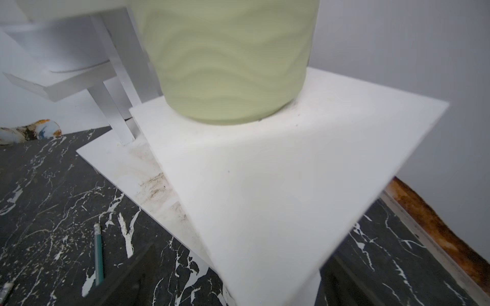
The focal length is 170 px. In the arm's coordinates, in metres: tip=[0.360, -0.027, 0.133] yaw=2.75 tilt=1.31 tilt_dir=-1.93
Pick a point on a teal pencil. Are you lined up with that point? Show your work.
Teal pencil: pixel (97, 238)
Going straight down, the gripper lands at: (238, 253)
Error right in the image ≈ -0.199 m
Error up in the image ≈ 0.063 m
Image right, in the arm's axes = (cos(yaw), sin(yaw)) = (cos(2.75), sin(2.75)) = (-0.924, 0.382)
Image up, in the arm's axes = (-sin(yaw), cos(yaw)) = (-0.382, -0.924)
Move = error right * image right + error up * image up = -0.199 * (-0.924, 0.382) + 0.063 * (-0.382, -0.924) = (0.160, -0.134) m
Target = tip + move = (0.360, -0.027) + (0.160, -0.134) = (0.520, -0.161) m
Distance to move = sqrt(0.160^2 + (-0.134)^2) = 0.209 m
Lined up (within 0.02 m)? 0.209 >= 0.02, so no
